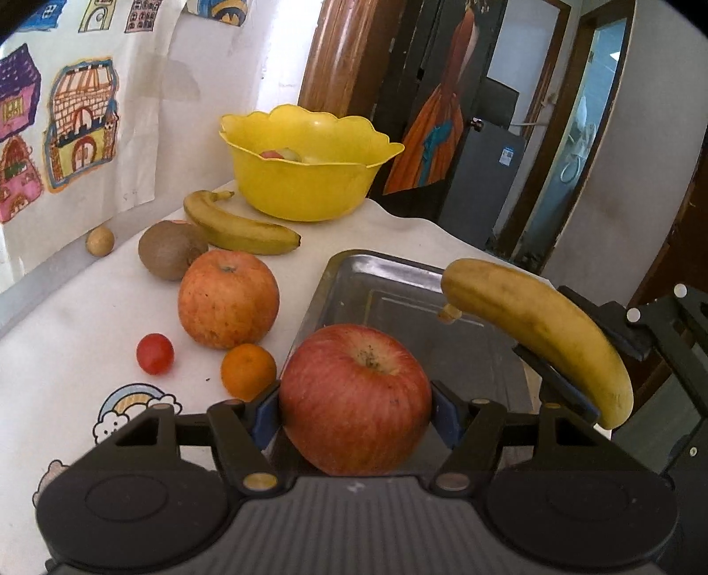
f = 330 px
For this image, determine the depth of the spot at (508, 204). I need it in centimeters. 210.9 cm
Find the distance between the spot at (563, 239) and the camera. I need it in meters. 1.306 m
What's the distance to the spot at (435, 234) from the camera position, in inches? 17.3 in
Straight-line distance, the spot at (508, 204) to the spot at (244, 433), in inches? 96.4 in
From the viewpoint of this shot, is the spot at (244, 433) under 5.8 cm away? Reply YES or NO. NO
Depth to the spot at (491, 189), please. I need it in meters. 1.651 m
